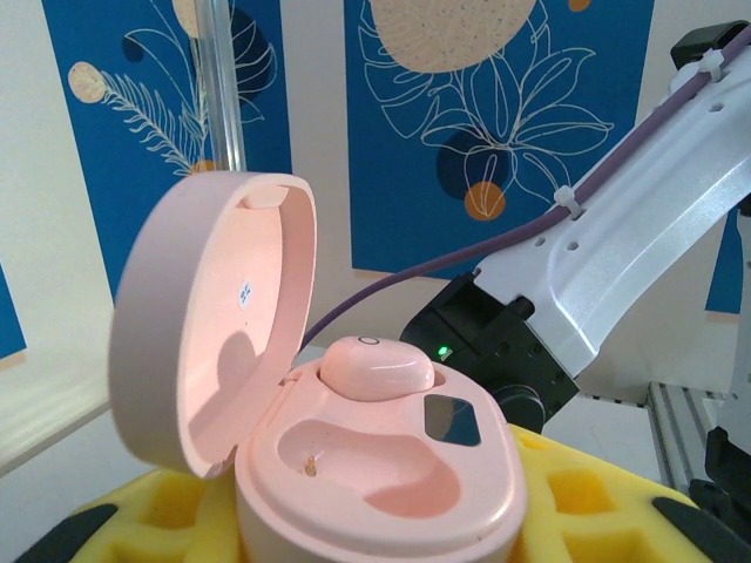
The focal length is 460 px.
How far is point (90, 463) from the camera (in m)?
0.550
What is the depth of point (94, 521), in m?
0.063
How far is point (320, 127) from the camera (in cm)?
77.1
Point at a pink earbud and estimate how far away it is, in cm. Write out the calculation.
Pixel: (369, 370)
Edge pixels: (320, 369), (433, 369)
Size in pixels = 433 − 320 = 113 px
Actual size ≈ 2.3 cm
Depth = focal length × actual size ÷ size in pixels = 460 × 2.3 ÷ 113 = 9.4 cm
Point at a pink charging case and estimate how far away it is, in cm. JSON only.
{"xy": [413, 477], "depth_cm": 6.9}
